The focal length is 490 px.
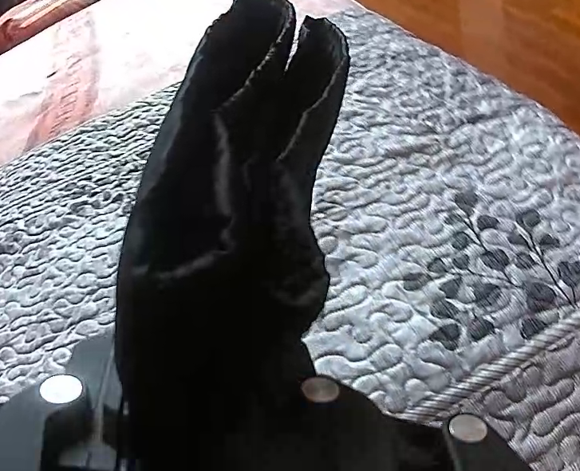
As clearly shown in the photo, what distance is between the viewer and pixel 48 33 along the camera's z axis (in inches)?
54.20

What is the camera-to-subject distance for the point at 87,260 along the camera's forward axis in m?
0.517

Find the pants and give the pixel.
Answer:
(234, 198)

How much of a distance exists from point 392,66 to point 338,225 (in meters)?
0.286

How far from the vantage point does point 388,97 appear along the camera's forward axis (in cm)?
58.6

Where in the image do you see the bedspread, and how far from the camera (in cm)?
[506,278], 38.1 cm

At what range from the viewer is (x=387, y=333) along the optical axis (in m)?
0.378

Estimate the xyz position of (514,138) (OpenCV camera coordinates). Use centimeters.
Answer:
(24.8, -9.6, 48.5)

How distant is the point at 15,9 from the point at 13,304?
1827 millimetres

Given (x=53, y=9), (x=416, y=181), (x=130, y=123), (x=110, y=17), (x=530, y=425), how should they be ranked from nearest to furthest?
1. (x=530, y=425)
2. (x=416, y=181)
3. (x=130, y=123)
4. (x=110, y=17)
5. (x=53, y=9)

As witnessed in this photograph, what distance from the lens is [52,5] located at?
1.747 metres

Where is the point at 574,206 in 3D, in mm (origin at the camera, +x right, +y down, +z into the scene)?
(276, -19, 412)

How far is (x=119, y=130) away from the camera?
0.713 meters

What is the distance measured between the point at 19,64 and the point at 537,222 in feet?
4.407

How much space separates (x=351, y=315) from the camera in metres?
0.399

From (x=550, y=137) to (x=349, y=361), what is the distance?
12.70 inches

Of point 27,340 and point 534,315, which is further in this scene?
point 27,340

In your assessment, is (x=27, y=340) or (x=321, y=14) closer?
(x=27, y=340)

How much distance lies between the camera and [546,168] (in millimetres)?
445
